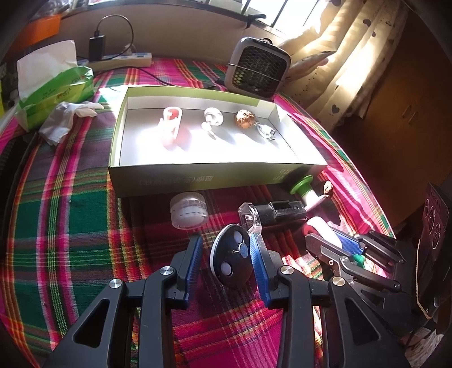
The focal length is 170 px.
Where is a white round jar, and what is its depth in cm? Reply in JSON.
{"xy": [189, 211], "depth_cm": 11.3}
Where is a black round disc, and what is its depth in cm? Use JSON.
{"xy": [232, 259], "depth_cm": 10.9}
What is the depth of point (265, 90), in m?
0.308
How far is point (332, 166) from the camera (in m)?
0.287
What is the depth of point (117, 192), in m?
0.115
